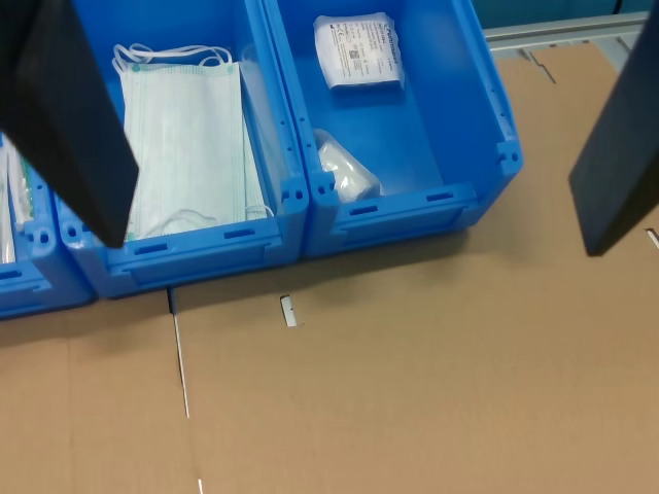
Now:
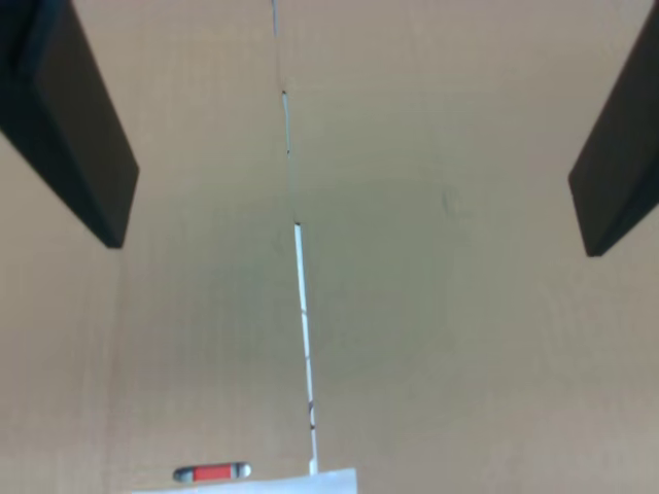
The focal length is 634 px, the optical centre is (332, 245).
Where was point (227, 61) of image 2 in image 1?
[147, 452]
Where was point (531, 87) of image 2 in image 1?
[398, 427]
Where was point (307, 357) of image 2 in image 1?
out of view
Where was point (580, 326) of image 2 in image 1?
out of view
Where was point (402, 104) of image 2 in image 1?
[296, 467]
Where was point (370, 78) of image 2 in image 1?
[268, 444]
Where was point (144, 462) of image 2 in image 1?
out of view
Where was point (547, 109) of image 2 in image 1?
[412, 447]
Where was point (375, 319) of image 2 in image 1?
out of view
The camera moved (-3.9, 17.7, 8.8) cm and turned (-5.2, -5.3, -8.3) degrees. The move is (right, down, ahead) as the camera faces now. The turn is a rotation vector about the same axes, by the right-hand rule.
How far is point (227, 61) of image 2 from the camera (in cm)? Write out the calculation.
In image 1: (147, 452)
Lens distortion: small
Corrected for the turn = (147, 452) rotated by (5.2, 5.3, 8.3) degrees = (190, 363)
Parallax in y = 363 - 61 = 302 px
Pixels from centre = 363 - 245 = 118 px
Depth = (focal length · move down - pixels from centre · move ahead) / parallax = (634 · 17.7 - 118 · 8.8) / 302 = (11221.8 - 1038.4) / 302 = 10183.4 / 302 = 33.7 cm
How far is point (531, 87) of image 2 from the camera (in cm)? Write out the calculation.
In image 1: (398, 427)
Lens distortion: small
Corrected for the turn = (398, 427) rotated by (5.2, 5.3, 8.3) degrees = (433, 380)
Parallax in y = 380 - 87 = 293 px
Pixels from centre = 380 - 245 = 135 px
Depth = (focal length · move down - pixels from centre · move ahead) / parallax = (634 · 17.7 - 135 · 8.8) / 293 = (11221.8 - 1188) / 293 = 10033.8 / 293 = 34.2 cm
